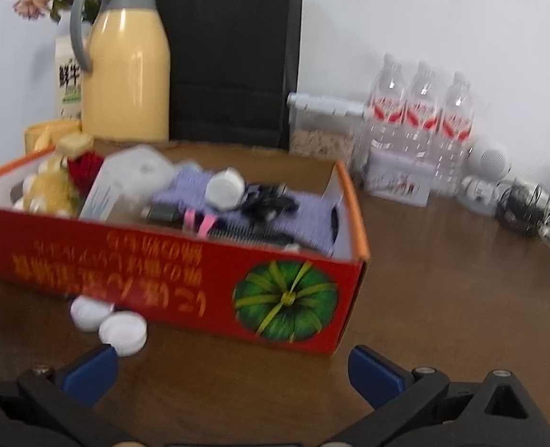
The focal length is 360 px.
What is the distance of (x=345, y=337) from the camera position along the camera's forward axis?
0.758ft

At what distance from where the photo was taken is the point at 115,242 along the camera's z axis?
189 millimetres

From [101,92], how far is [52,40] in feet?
1.588

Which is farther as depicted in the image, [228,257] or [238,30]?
[238,30]

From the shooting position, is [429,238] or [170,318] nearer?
[170,318]

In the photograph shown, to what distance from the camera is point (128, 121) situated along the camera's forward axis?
1.511ft

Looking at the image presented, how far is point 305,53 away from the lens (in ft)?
1.949

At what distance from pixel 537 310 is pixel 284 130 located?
1.432 ft

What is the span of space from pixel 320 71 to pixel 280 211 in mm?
451

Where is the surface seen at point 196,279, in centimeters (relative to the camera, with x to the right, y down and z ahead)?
(-4.4, 3.1, 19.4)

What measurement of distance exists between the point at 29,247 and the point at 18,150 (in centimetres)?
88.5

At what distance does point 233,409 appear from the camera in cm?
16.6

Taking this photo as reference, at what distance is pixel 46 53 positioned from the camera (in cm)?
69.3

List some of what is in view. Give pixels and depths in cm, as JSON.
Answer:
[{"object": "dark brown wooden table", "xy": [448, 301], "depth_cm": 28.7}]

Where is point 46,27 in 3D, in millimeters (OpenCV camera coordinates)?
(-556, -528, 665)

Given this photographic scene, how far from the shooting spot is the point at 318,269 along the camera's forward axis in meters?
0.183

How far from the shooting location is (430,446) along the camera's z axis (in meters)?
0.052

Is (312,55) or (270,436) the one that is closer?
(270,436)
